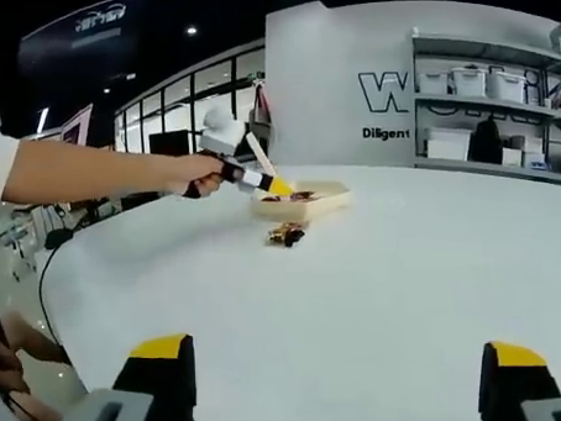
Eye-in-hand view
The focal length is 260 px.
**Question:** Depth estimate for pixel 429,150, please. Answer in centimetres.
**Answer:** 188.4

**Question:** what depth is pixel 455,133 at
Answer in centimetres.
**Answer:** 176.2

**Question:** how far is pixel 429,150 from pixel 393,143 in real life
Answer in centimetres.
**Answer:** 57.0

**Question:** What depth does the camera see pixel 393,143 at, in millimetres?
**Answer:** 2420

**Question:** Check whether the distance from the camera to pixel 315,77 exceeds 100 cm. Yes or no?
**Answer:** yes

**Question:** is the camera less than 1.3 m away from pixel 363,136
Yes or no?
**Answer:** no

